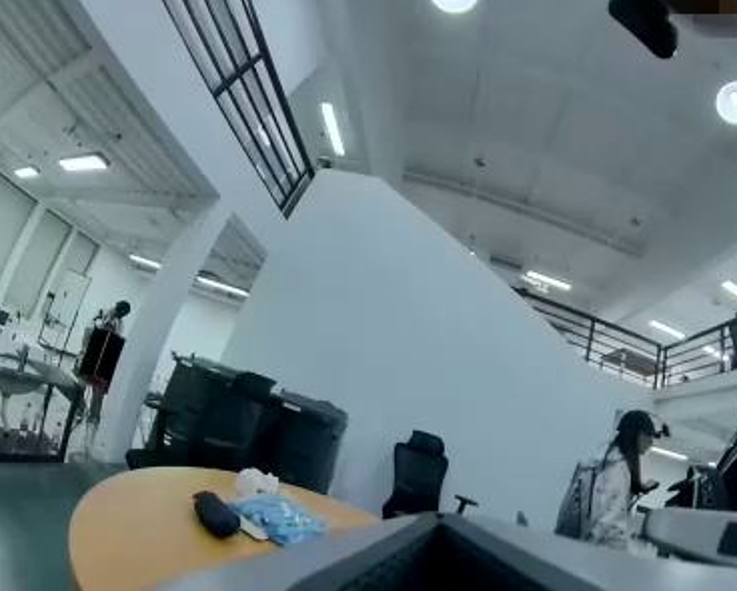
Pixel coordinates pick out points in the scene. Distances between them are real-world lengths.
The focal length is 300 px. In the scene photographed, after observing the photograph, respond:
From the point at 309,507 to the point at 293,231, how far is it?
3.041 metres

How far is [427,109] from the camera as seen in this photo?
5078 millimetres

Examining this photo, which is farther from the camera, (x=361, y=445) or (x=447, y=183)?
(x=447, y=183)

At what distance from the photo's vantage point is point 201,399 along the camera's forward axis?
1998 millimetres

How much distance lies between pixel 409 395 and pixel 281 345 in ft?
4.348

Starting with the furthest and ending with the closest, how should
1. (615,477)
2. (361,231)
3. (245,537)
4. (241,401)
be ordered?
(361,231) > (241,401) > (615,477) > (245,537)

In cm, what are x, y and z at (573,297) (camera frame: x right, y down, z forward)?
(487.2, -15.2, 625.9)

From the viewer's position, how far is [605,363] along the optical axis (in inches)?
153.86

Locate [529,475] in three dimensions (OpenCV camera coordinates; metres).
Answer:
(1.387, 1.567, 2.074)

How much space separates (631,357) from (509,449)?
357.1 cm

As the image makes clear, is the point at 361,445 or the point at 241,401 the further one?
the point at 361,445

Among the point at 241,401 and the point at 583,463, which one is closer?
the point at 583,463

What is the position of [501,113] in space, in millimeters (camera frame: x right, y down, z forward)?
(1965, -3058, 4412)

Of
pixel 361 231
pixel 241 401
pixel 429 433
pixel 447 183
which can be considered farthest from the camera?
pixel 447 183

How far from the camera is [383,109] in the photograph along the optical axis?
488.1cm

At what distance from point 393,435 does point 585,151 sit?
200.32 inches

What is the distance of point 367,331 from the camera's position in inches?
111.93

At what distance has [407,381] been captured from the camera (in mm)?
2587

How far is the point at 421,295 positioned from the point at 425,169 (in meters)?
4.277

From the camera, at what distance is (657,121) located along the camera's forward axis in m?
2.890

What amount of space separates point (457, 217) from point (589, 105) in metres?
3.626

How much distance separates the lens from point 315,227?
3.473m

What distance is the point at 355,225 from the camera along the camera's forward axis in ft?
11.109
